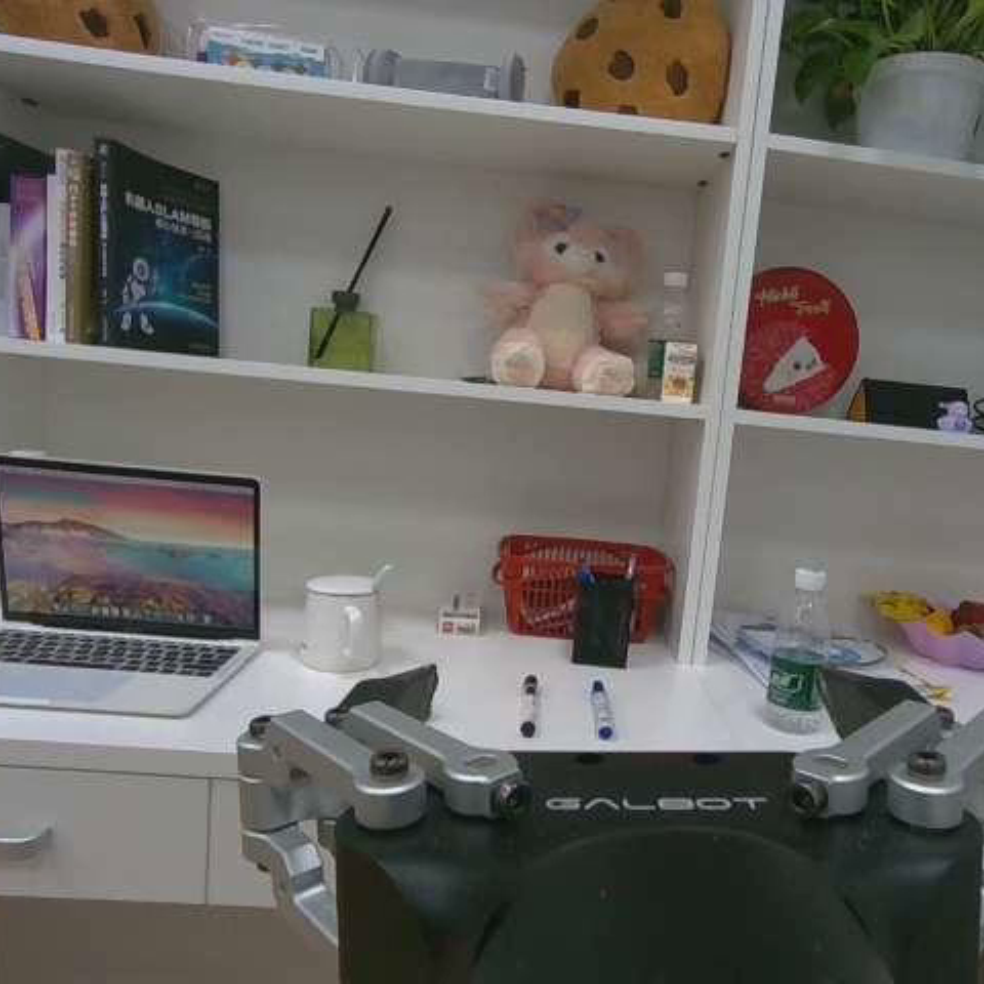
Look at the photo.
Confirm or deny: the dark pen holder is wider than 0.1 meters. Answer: No
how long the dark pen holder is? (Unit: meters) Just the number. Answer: 0.12
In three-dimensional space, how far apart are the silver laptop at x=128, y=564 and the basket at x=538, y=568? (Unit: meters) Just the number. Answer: 0.50
